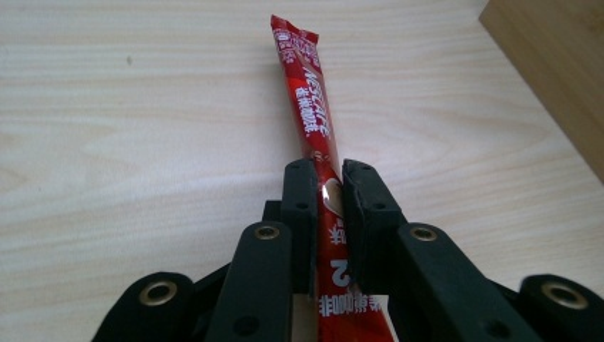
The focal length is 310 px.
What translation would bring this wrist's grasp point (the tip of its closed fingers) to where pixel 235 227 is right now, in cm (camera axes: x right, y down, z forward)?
(-3.5, 1.4, 0.5)

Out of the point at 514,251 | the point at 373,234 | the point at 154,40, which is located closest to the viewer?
the point at 373,234

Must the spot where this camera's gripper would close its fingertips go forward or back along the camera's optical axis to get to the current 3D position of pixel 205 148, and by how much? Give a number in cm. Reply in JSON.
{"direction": "forward", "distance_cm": 2.1}

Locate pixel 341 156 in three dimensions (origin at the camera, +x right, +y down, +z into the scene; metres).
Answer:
(0.018, -0.007, 0.140)

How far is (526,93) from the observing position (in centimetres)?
17.2

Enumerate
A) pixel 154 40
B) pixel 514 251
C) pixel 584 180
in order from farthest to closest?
pixel 154 40 → pixel 584 180 → pixel 514 251

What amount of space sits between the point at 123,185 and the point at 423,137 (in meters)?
0.135

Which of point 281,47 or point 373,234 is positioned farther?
point 281,47

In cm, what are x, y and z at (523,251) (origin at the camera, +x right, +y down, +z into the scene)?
(9.0, 3.2, 12.4)

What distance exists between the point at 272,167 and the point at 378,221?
0.068 m

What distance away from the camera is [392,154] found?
143 mm

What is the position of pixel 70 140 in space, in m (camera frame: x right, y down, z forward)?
(-0.099, -0.013, 0.131)

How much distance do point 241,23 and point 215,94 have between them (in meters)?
0.057

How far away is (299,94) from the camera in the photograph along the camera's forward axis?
0.111 metres

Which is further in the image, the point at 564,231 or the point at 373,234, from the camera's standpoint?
the point at 564,231

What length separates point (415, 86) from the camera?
0.167m

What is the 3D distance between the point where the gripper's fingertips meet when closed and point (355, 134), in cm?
4.4

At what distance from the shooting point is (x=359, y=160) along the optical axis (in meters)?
0.140

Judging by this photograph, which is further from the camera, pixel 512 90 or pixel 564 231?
pixel 512 90

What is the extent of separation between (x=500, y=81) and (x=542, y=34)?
0.029 m

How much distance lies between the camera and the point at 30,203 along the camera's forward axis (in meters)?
0.116

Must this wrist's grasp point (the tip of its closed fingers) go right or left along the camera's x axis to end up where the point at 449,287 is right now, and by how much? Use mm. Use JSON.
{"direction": "right", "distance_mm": 16}

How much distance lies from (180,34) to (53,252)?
4.87 inches

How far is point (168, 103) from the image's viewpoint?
0.146 meters

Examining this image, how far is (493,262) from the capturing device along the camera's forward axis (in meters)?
0.121

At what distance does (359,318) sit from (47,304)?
0.100m

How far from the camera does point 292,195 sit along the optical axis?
0.081 meters
